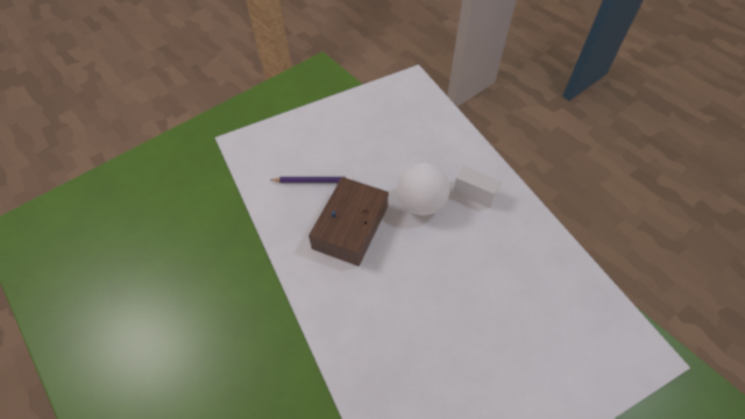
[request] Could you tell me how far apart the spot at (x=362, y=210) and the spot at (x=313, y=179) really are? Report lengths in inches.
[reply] ~4.2 in
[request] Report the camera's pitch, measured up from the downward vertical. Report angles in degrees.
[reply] ~35°
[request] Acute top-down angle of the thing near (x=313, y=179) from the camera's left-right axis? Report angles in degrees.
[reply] ~1°
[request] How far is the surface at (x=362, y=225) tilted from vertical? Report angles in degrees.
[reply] ~88°
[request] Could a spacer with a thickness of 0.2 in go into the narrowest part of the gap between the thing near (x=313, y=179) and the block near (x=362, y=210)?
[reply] Yes
